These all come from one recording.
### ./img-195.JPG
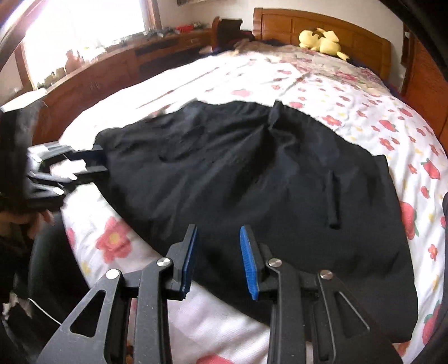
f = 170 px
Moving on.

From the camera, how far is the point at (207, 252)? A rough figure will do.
The camera is 14 cm from the point at (207, 252).
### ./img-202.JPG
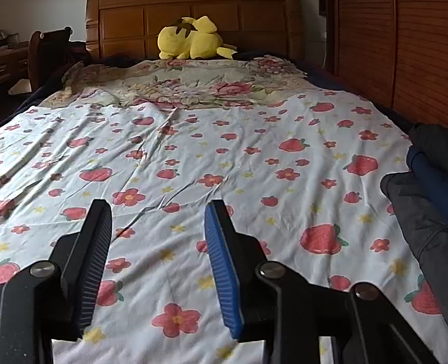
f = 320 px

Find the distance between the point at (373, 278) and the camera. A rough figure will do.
40 cm.
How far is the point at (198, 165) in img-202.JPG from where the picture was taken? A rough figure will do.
Approximately 73 cm.
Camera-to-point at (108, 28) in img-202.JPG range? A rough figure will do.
Around 178 cm.
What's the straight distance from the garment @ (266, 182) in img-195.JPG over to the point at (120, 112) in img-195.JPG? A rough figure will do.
~46 cm
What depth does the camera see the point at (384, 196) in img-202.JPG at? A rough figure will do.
56 cm.
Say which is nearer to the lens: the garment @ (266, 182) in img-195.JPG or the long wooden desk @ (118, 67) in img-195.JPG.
The garment, I think.
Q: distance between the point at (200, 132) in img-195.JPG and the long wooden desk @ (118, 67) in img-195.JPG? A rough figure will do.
My estimate is 112 cm.
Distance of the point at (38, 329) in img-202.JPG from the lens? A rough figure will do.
Depth: 6 cm.
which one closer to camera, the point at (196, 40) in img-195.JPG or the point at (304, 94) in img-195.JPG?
Going with the point at (304, 94) in img-195.JPG.
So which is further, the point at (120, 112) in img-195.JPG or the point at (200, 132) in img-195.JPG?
The farther one is the point at (120, 112) in img-195.JPG.
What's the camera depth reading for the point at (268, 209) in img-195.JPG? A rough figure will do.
16 cm or so.
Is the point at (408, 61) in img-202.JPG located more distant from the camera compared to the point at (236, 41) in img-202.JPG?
no
